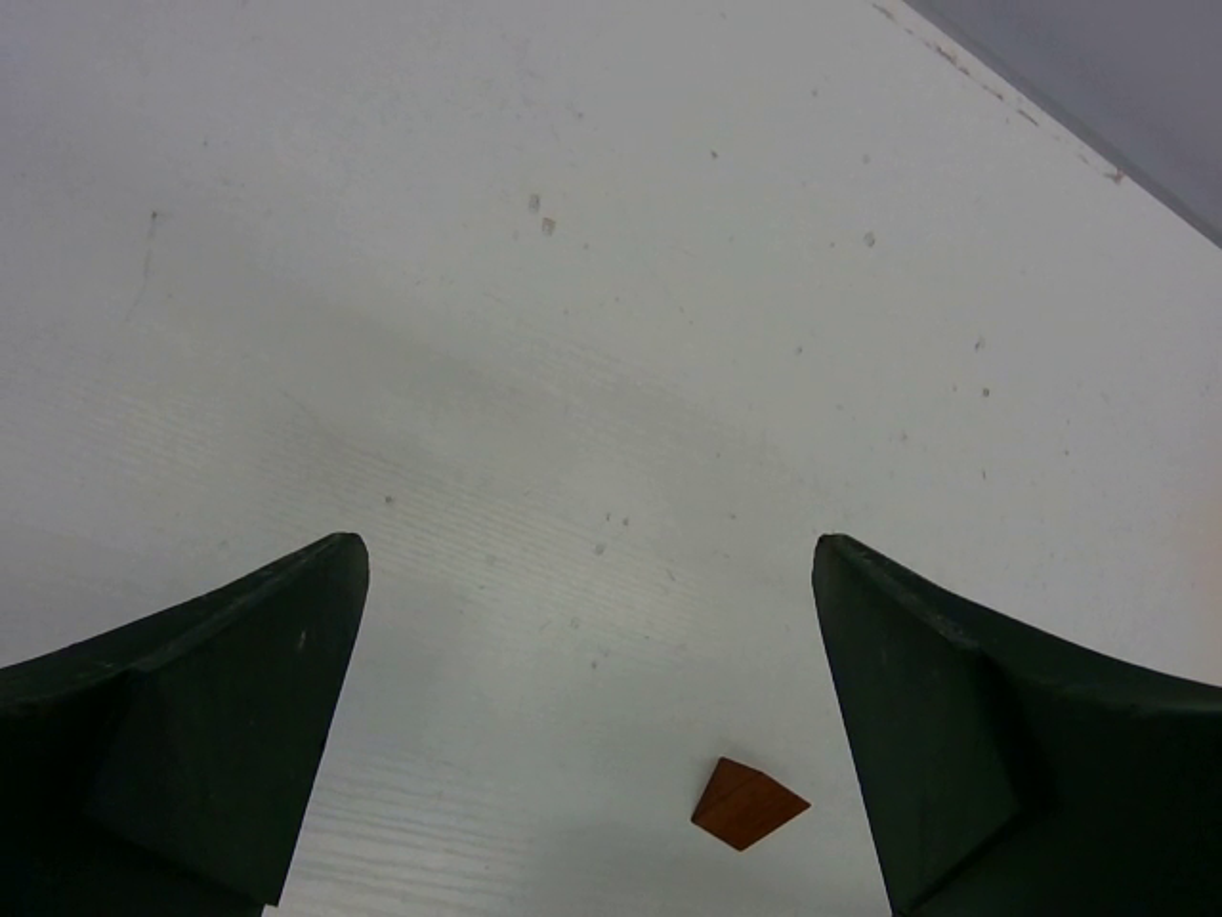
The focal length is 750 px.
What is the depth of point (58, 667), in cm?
8.2
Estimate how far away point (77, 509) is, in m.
0.23
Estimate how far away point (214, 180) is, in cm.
26.4
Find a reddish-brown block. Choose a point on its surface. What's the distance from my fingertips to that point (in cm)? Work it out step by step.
Where the fingertips would meet: pixel (582, 587), depth ≈ 14.8 cm
Reddish-brown block: pixel (749, 803), depth ≈ 30.5 cm
Forward = object depth − fingertip depth = 30.5 − 14.8 = 15.7 cm
Right of the fingertips ≈ 6.0 cm
Down from the fingertips ≈ 11.5 cm
Total distance = √(forward² + right² + down²) = √(15.7² + 6.0² + 11.5²) = 20.4 cm
